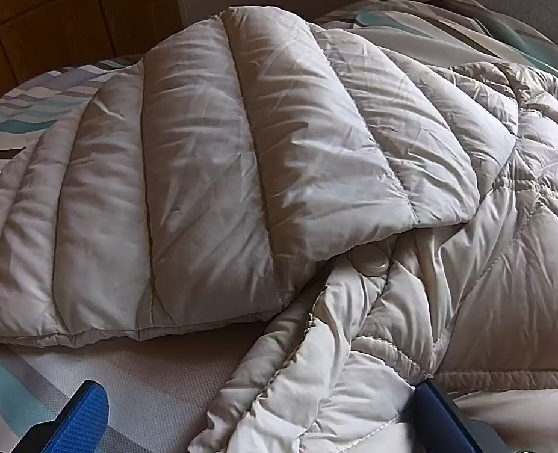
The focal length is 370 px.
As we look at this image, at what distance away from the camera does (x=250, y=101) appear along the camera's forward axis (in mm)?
136

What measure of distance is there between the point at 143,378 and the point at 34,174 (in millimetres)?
129

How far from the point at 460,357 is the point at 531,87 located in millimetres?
200

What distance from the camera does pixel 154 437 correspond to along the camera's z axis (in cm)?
10.1

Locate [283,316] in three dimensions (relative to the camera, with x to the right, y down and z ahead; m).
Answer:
(0.002, 0.027, 0.109)

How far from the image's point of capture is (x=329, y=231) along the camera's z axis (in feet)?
0.35

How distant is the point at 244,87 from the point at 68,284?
0.10 meters

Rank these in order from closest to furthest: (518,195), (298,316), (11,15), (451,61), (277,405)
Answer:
(277,405), (298,316), (518,195), (451,61), (11,15)

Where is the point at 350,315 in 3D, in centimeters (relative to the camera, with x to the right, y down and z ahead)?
(2.0, 2.4, 10.1)

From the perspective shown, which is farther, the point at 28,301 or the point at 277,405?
the point at 28,301

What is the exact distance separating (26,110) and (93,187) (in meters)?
0.36

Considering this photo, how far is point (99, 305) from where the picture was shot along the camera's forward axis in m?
0.12

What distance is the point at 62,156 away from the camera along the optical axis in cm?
16.8

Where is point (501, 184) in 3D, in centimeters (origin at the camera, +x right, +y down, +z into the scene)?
(8.9, -2.0, 13.1)

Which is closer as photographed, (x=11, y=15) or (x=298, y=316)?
(x=298, y=316)

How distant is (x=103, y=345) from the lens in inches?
5.04

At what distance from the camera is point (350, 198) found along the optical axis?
0.11 m

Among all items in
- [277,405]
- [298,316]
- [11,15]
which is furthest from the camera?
[11,15]

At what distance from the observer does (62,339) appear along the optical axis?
121 millimetres

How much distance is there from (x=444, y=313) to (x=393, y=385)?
0.03 meters

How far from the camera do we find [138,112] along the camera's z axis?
0.16m

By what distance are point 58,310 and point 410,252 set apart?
0.13 m

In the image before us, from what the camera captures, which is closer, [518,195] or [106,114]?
[518,195]
